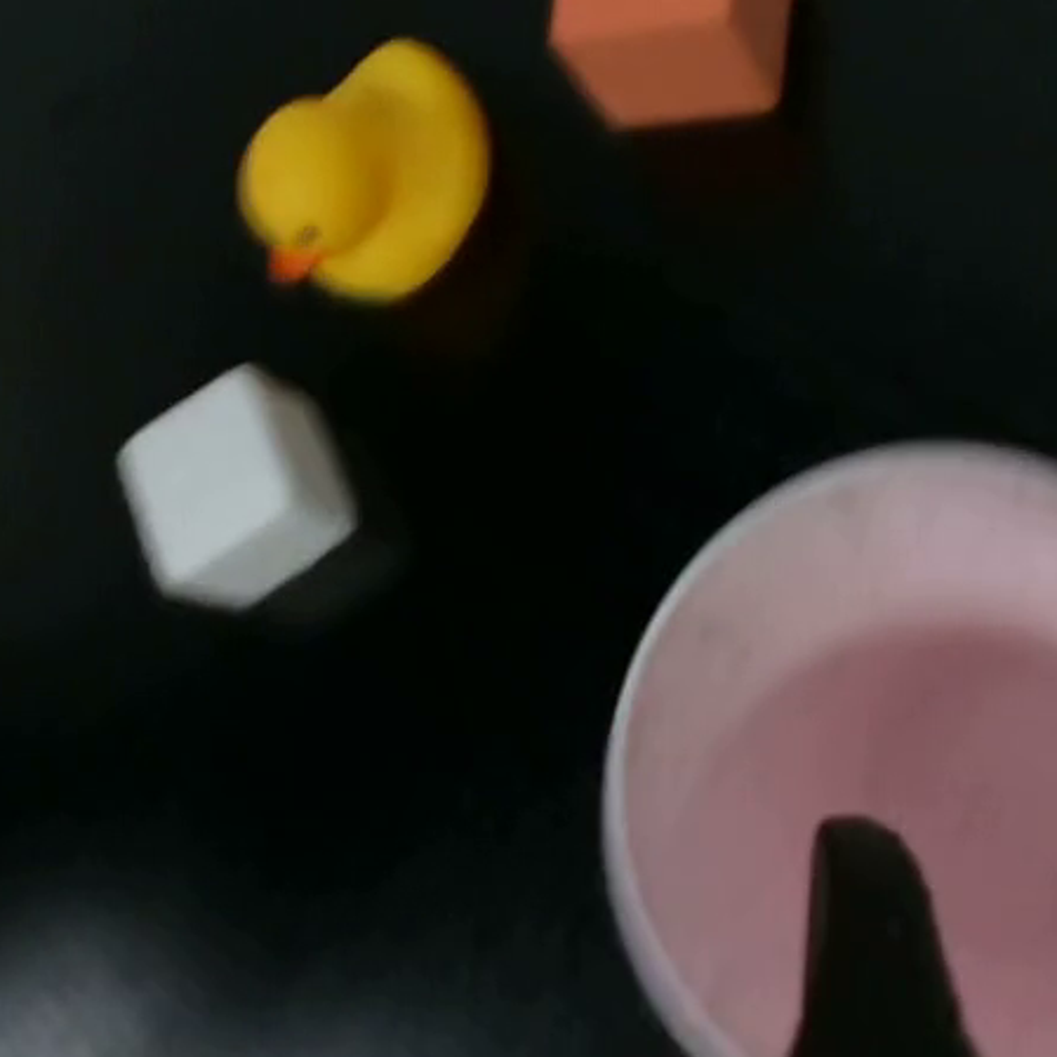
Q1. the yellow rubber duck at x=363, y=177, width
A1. The breadth of the yellow rubber duck at x=363, y=177 is about 0.064 meters.

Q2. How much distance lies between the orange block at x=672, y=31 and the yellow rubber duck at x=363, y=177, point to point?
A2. Straight-line distance, the orange block at x=672, y=31 to the yellow rubber duck at x=363, y=177: 0.078 meters.

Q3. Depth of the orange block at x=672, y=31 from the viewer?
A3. Along the camera's viewing axis, the orange block at x=672, y=31 is 0.316 meters out.

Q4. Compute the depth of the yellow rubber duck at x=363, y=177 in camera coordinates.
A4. The z-distance from the camera to the yellow rubber duck at x=363, y=177 is 0.332 meters.

